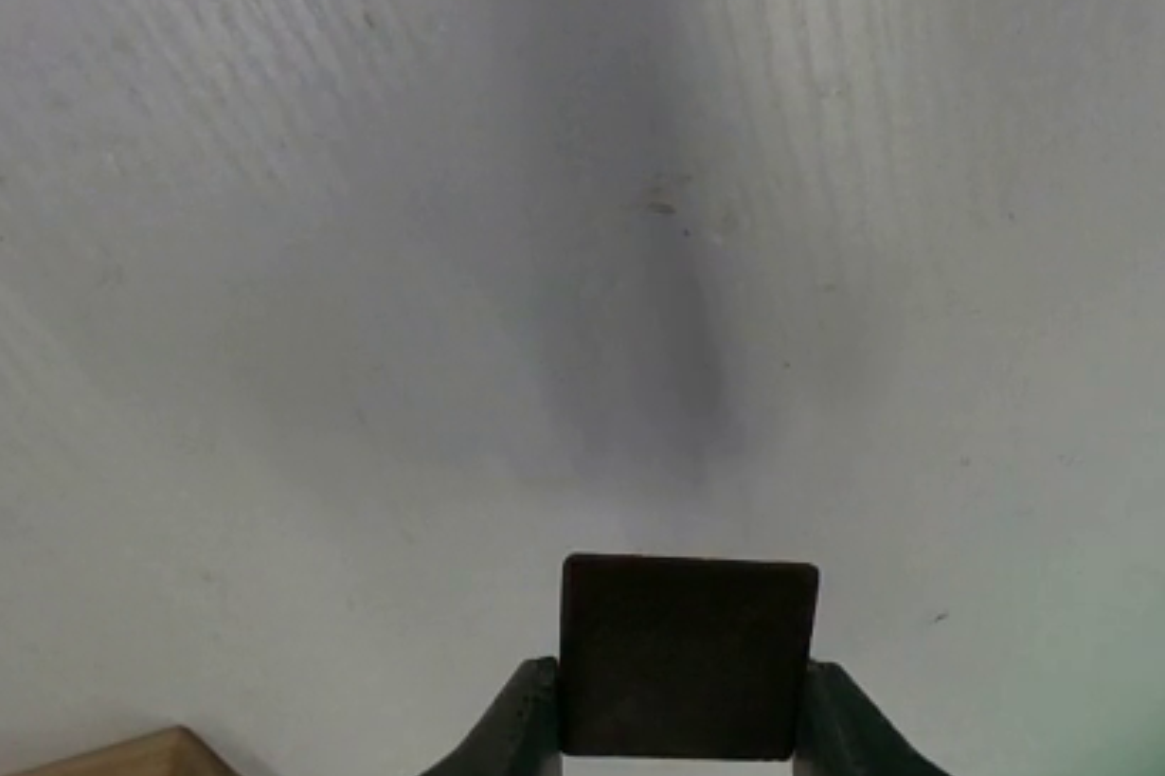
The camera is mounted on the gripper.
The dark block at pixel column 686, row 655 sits 13.7cm from the camera.
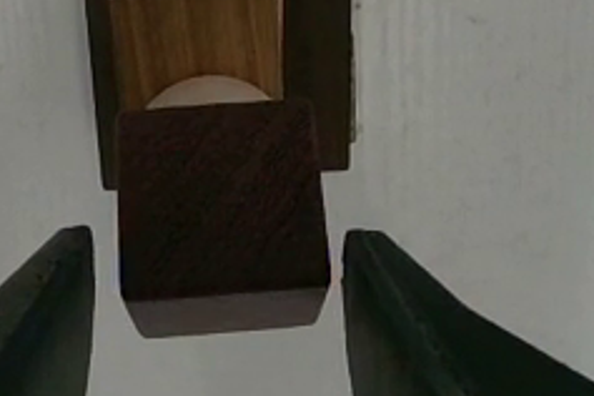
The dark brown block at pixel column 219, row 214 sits 14.1cm from the camera.
